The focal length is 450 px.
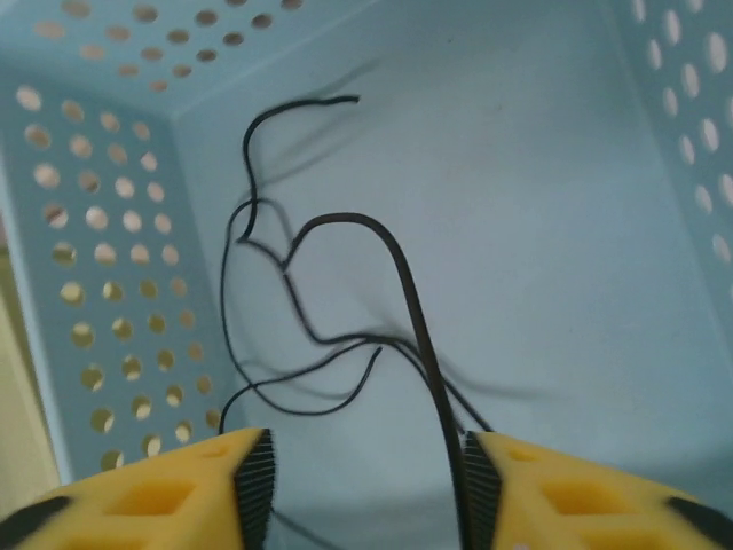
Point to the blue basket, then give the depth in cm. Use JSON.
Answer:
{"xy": [573, 229], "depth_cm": 15.7}

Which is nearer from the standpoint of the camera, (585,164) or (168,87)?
(585,164)

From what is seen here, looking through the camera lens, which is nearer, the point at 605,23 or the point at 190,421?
the point at 605,23

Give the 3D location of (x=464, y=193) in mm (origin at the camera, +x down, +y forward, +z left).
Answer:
(-32, 170, -37)

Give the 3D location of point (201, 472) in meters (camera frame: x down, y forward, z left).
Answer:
(0.031, 0.071, 0.026)

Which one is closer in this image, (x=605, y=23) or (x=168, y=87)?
(x=605, y=23)

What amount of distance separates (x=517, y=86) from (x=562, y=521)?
0.482ft

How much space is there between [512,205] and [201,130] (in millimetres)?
148

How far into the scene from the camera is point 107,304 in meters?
0.168

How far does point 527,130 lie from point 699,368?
0.319ft

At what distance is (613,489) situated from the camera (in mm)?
68

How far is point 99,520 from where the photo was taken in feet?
0.195

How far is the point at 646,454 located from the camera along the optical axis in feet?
0.495

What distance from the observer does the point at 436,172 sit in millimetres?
174

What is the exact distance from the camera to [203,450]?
0.079 meters

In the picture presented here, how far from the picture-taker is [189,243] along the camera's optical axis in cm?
21.2

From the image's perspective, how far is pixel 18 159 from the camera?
0.506 ft

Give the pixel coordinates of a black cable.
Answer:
[414, 305]

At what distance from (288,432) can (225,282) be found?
75mm
